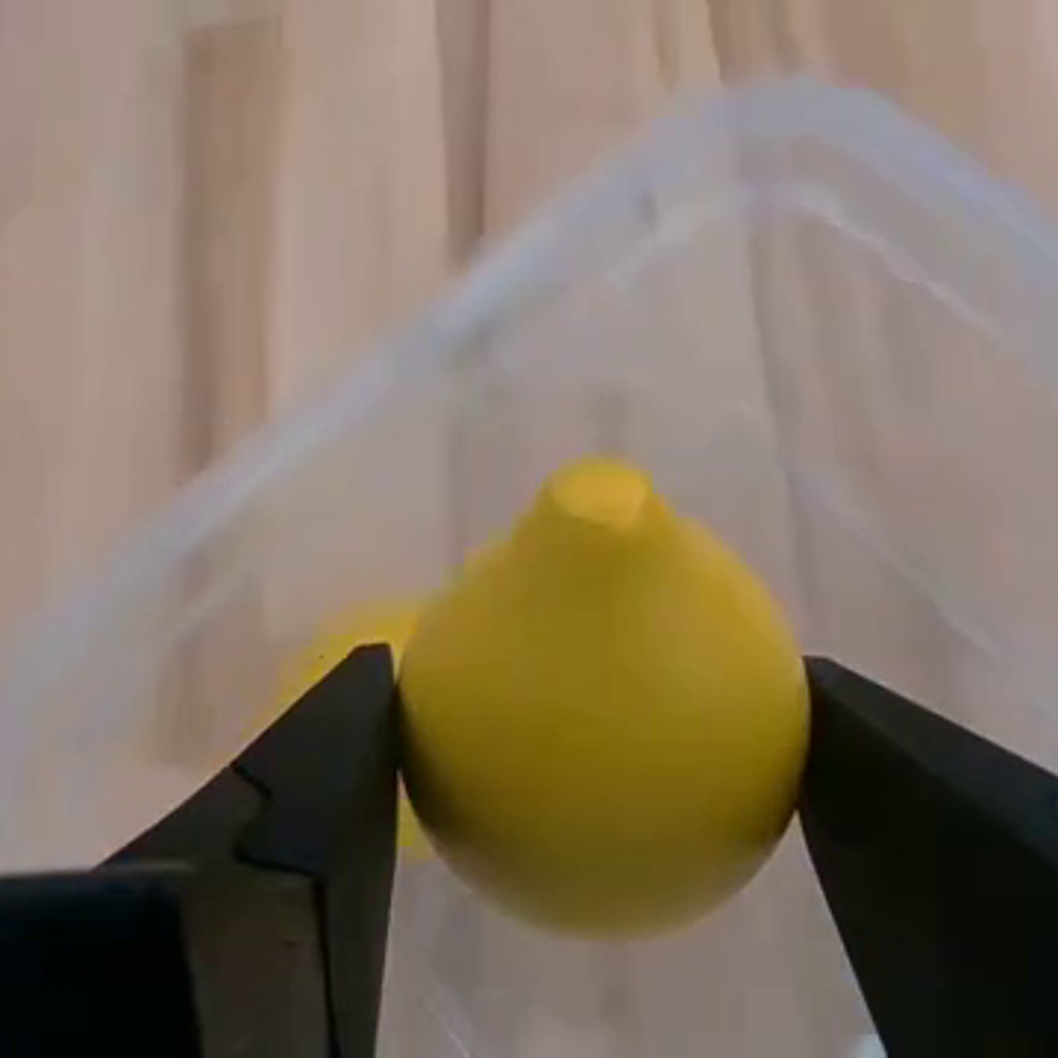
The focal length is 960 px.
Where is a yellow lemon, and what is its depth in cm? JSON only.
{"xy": [606, 709], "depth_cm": 8.2}
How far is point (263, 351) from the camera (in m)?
0.227
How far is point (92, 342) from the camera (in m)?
0.236
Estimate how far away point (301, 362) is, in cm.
22.3
